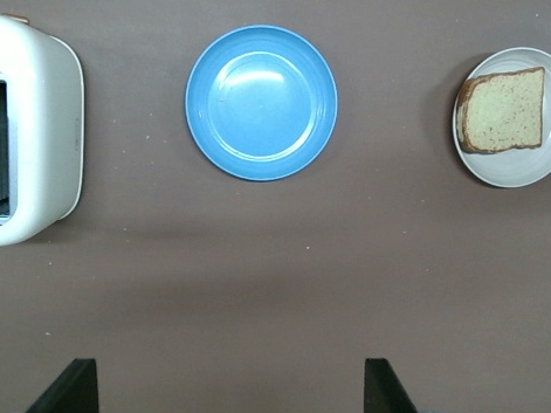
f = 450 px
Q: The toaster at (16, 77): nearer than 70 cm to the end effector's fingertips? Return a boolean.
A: true
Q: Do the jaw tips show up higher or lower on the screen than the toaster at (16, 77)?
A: lower
